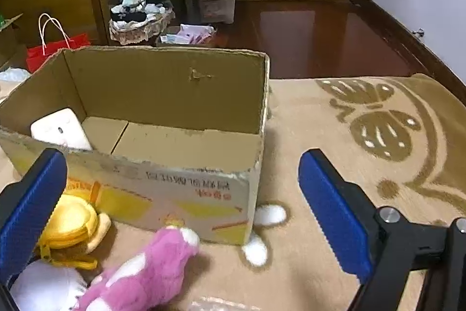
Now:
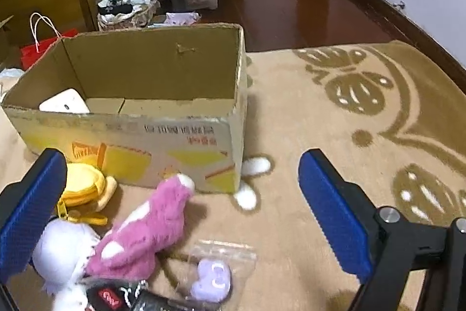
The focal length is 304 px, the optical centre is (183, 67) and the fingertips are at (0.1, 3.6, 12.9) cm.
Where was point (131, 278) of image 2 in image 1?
out of view
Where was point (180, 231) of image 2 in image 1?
[179, 288]
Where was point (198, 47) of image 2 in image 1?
[216, 74]
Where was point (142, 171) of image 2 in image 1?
[141, 213]
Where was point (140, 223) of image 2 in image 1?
[133, 280]
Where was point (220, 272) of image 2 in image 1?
out of view
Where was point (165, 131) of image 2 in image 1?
[170, 180]
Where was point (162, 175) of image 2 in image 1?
[163, 221]
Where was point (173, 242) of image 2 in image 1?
[169, 300]
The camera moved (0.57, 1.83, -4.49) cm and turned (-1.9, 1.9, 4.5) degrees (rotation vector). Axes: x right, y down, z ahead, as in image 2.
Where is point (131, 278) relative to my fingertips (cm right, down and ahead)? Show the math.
In image 1: out of view, so can't triangulate
Estimated depth ≈ 19.1 cm
Right of the camera ≈ -4.0 cm
Down from the camera ≈ 16.2 cm
From the fingertips = (right, down, depth) − fingertips = (-4.0, 16.2, 19.1) − (0.1, 3.6, 12.9) = (-4.1, 12.6, 6.2) cm
Would closing now pinch that exact spot? no
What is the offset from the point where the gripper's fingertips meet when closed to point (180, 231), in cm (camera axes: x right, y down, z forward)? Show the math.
In image 1: (179, 288)
Lens distortion: too large to triangulate
Estimated depth ≈ 23.1 cm
Right of the camera ≈ -0.2 cm
Down from the camera ≈ 13.9 cm
From the fingertips = (right, down, depth) − fingertips = (-0.2, 13.9, 23.1) − (0.1, 3.6, 12.9) = (-0.3, 10.3, 10.2) cm
Would closing now pinch that exact spot? no
